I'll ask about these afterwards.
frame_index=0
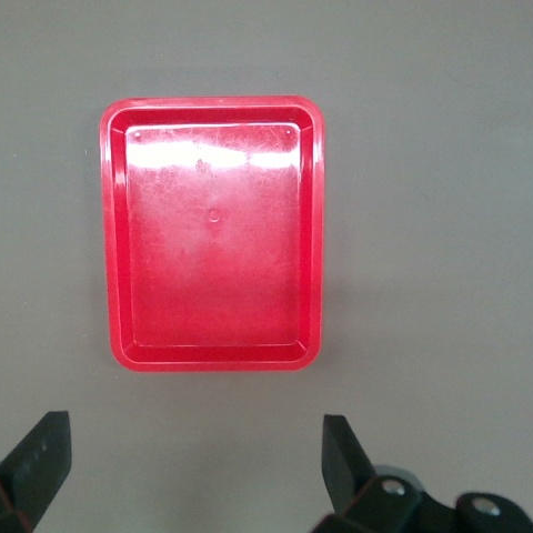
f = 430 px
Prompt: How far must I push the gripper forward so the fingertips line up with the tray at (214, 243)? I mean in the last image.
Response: 15.6 inches

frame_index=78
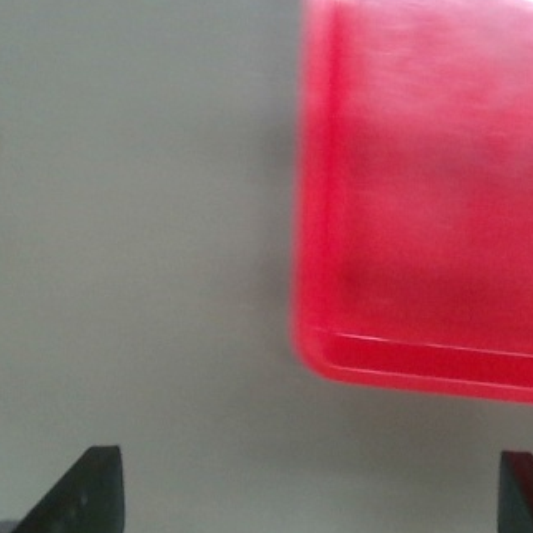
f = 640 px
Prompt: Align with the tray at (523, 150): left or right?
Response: right

